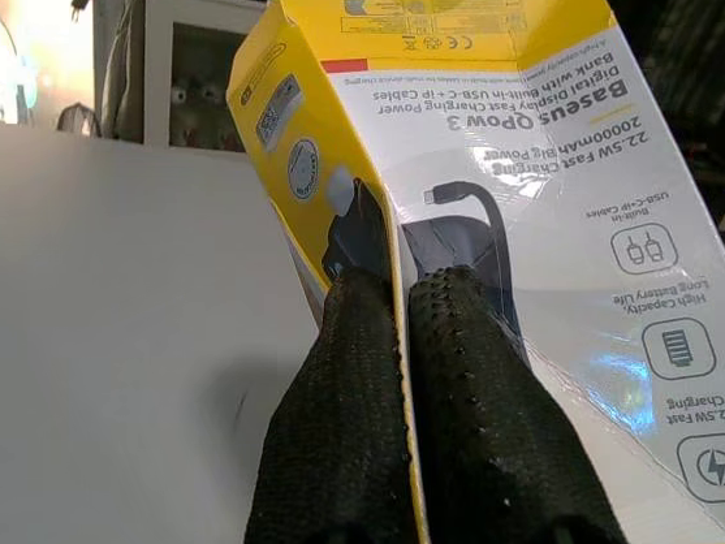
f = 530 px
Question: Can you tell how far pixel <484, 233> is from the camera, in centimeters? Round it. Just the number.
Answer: 13

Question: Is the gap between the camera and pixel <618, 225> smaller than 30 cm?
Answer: yes

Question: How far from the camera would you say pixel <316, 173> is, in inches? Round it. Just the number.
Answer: 5

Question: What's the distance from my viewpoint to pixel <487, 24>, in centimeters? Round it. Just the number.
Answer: 15

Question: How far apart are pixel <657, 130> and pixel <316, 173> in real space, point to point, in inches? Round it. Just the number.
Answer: 3

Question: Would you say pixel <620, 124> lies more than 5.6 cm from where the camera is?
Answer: yes

